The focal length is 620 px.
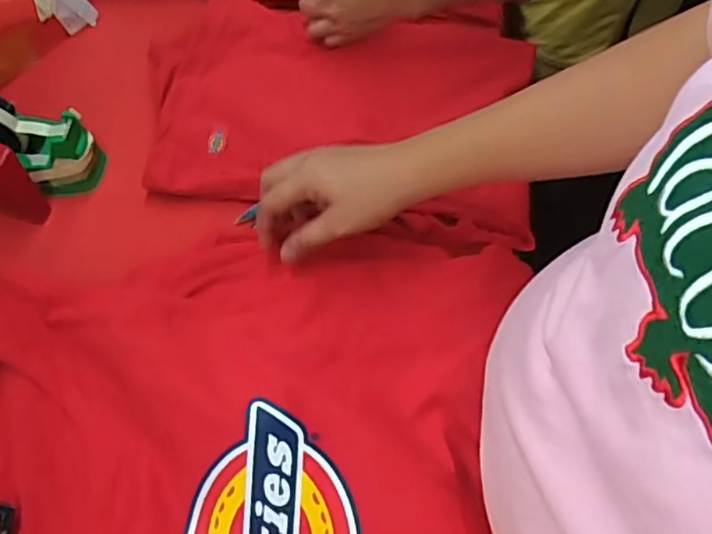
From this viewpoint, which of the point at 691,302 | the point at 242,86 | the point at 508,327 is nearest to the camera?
the point at 691,302

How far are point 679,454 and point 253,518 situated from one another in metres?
0.334

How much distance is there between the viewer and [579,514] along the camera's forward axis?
0.293 metres

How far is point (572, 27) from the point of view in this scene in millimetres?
921

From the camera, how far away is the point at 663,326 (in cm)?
24.3

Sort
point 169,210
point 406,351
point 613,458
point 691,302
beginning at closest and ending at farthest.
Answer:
point 691,302 < point 613,458 < point 406,351 < point 169,210

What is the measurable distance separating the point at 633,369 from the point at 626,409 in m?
0.017

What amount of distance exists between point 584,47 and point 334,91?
446 millimetres

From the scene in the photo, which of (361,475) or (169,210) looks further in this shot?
(169,210)

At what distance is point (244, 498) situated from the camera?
0.475 metres

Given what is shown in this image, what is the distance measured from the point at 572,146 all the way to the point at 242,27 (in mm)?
409

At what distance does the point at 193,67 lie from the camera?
656 millimetres

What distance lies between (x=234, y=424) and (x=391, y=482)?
12.9 cm

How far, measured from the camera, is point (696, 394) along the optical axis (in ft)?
0.759

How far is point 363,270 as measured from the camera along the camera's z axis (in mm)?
569

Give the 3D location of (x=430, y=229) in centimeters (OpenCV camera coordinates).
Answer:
(7.0, -3.6, 60.0)

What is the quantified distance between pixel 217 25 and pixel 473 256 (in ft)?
1.299

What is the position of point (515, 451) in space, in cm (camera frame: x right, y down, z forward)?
(8.8, 10.4, 36.1)

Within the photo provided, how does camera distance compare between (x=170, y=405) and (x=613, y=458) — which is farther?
(x=170, y=405)

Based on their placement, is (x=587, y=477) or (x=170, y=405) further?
(x=170, y=405)

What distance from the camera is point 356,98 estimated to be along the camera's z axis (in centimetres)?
68.9

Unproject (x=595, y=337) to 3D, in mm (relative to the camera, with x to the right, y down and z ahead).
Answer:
(106, 31, 289)

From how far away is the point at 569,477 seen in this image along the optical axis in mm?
303
